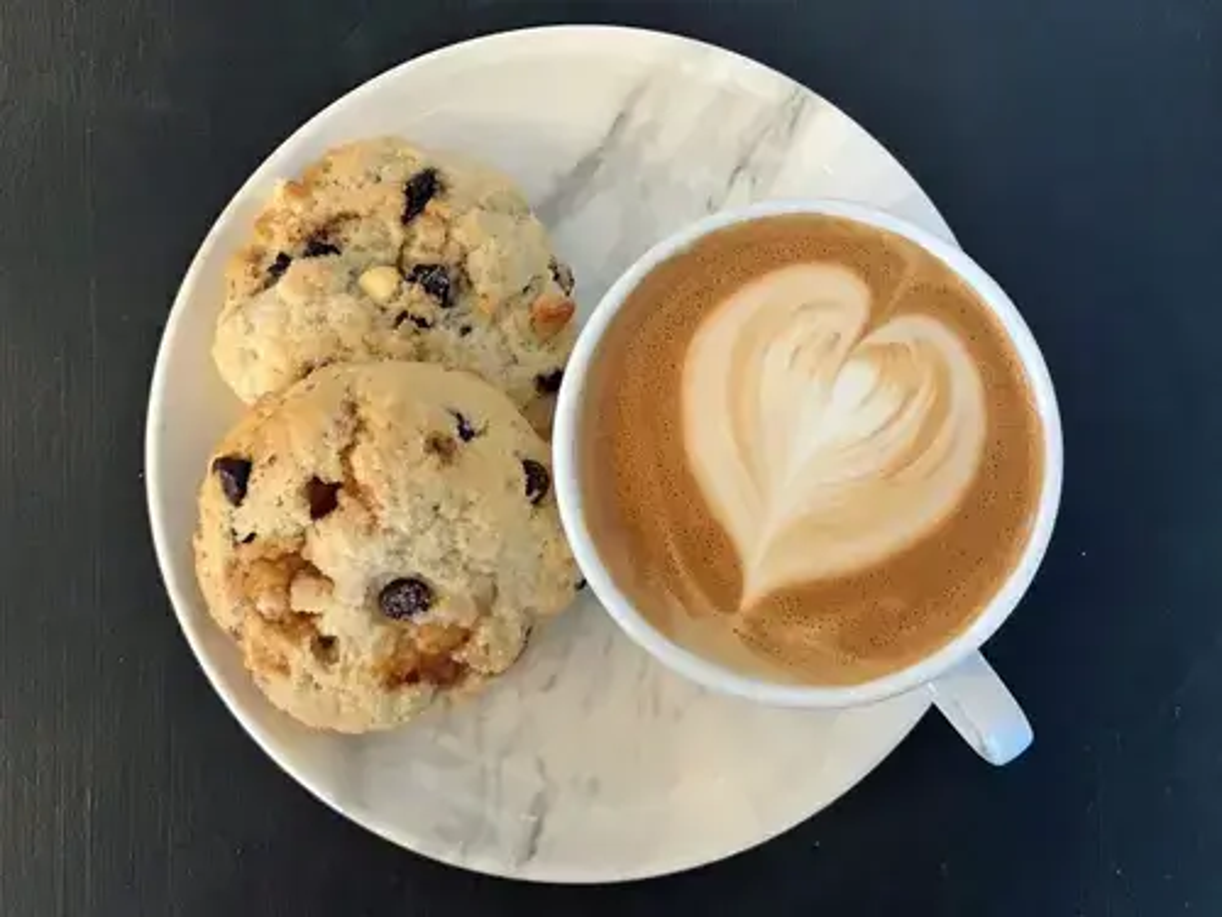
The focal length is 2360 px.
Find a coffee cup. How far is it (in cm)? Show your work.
Position in the image: (859, 529)
Edge pixels: (673, 235), (1000, 764)
Span in the image = sqrt((1000 - 673)**2 + (764 - 235)**2) = 622 px
Actual span ~ 11.9 cm
Depth = focal length * actual span / span in the image = 2360 * 11.9 / 622 = 45.2 cm
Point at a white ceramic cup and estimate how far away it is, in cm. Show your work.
Position in the image: (932, 671)
Edge pixels: (624, 275), (1030, 739)
Span in the image = sqrt((1030 - 624)**2 + (739 - 275)**2) = 617 px
Actual span ~ 11.8 cm
Depth = focal length * actual span / span in the image = 2360 * 11.8 / 617 = 45.1 cm
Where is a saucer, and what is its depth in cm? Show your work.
Position in the image: (580, 681)
Edge pixels: (536, 879), (573, 28)
Span in the image = sqrt((573 - 536)**2 + (879 - 28)**2) = 852 px
Actual span ~ 18.0 cm
Depth = focal length * actual span / span in the image = 2360 * 18.0 / 852 = 49.9 cm
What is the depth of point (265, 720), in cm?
48.8
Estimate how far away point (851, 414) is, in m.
0.45
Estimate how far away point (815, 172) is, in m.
0.50
